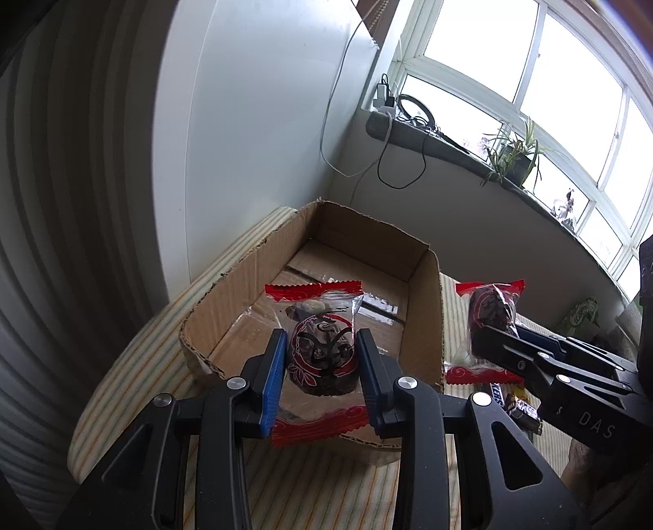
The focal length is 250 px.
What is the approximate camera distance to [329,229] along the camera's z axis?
0.33 metres

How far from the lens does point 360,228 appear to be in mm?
320

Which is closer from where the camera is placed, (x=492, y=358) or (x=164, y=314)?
(x=492, y=358)

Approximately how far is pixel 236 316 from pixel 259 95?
8.56 inches

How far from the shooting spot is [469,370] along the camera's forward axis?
21.5 centimetres

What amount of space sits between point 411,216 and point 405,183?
102 millimetres

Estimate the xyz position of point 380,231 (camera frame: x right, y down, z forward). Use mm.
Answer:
(75, -51, 315)

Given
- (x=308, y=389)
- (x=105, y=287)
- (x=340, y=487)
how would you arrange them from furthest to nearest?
(x=105, y=287) → (x=340, y=487) → (x=308, y=389)

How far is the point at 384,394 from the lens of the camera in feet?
0.23

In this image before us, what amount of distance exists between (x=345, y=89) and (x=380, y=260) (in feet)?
1.30

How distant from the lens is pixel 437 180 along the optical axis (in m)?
0.63

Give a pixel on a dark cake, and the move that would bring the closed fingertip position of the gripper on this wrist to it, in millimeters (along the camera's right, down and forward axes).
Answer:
(320, 359), offset (0, 2, -30)

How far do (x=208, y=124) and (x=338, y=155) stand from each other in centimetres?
54.0

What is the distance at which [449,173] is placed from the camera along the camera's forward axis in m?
0.61

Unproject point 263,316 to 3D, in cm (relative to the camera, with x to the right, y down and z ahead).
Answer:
(-5.4, 4.2, 22.6)

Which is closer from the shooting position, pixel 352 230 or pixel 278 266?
pixel 278 266

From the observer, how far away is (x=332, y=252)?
0.33 m

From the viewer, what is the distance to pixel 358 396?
9.5cm

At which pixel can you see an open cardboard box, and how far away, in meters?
(244,285), 0.202 meters
